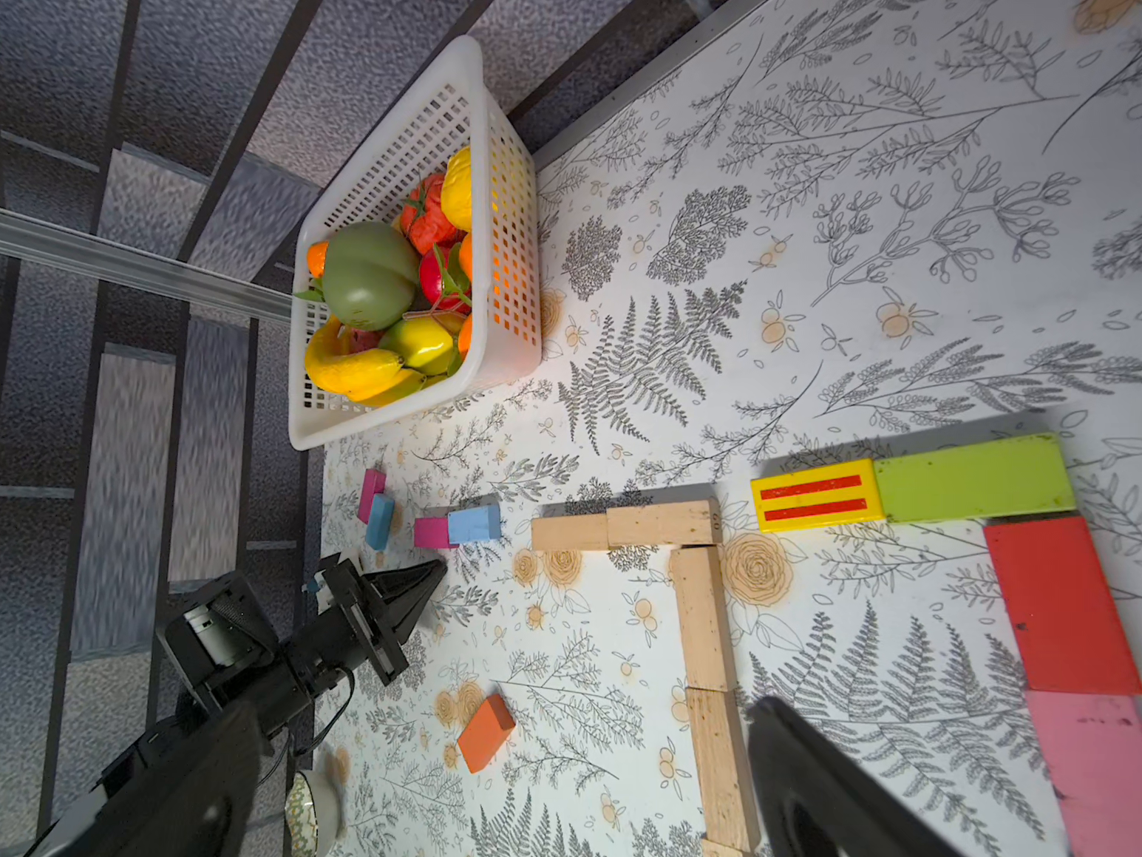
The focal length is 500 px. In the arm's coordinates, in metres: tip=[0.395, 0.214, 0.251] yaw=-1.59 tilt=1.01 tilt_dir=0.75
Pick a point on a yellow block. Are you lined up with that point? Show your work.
Yellow block: pixel (819, 498)
Spot straight below the gripper: (851, 617)
Gap right in the image ~ -0.005 m
Gap up in the image ~ 0.057 m
Image right, in the arm's axes = (cos(yaw), sin(yaw)) = (cos(-1.59), sin(-1.59)) = (-0.019, -1.000)
Image up, in the arm's axes = (-sin(yaw), cos(yaw)) = (1.000, -0.019)
Move = gap right * image right + gap up * image up = -0.005 * (-0.019, -1.000) + 0.057 * (1.000, -0.019) = (0.057, 0.004) m
Target = tip + move = (0.395, 0.214) + (0.057, 0.004) = (0.452, 0.218) m
Length of the move = sqrt(0.057**2 + 0.004**2) = 0.057 m
Lined up (within 0.02 m)? 0.057 >= 0.02, so no
